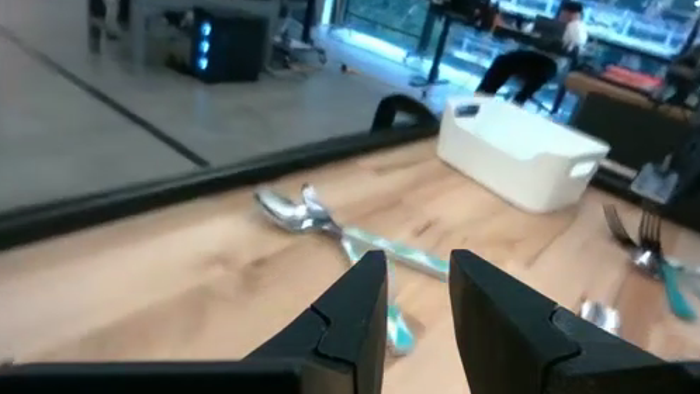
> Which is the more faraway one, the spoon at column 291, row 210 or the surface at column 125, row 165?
the surface at column 125, row 165
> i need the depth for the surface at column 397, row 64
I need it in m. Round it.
4.8 meters
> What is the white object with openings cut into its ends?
It is a plastic storage bin with handle holes.
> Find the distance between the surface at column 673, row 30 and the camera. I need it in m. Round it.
3.5 meters
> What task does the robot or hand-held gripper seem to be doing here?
It seems to be picking up or sorting cutlery on a table.
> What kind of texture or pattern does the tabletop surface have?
A light wood grain
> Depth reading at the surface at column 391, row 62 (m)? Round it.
4.8 meters
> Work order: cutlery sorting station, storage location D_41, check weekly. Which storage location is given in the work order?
D_41
